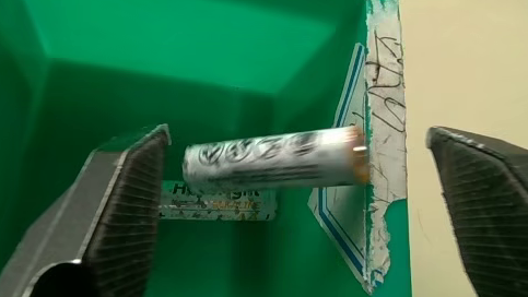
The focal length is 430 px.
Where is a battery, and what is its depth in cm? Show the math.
Location: (316, 158)
Endpoints: (273, 136), (277, 187)
Size in the image = √((277 - 273)² + (187 - 136)²) = 51 px
True size ≈ 1.4 cm
Depth = focal length × true size / size in the image = 430 × 1.4 / 51 = 11.8 cm
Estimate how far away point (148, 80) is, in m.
0.18
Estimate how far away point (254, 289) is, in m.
0.17
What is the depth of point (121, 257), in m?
0.07
